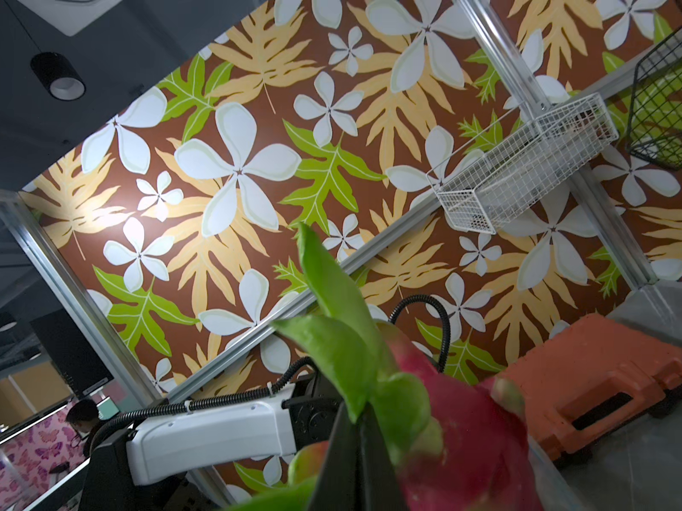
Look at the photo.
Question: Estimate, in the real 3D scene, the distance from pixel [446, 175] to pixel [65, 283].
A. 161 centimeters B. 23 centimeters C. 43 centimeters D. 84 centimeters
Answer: D

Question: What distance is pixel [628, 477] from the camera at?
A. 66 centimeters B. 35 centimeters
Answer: B

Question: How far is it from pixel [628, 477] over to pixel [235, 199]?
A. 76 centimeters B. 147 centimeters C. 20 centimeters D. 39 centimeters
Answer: A

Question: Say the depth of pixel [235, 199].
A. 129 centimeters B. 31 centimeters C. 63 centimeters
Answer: C

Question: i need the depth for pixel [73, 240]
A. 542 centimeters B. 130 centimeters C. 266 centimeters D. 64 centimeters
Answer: D

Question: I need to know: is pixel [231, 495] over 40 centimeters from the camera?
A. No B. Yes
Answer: B

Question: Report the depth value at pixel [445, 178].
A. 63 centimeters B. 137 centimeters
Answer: A

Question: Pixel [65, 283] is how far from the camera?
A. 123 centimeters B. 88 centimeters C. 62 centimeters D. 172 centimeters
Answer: C

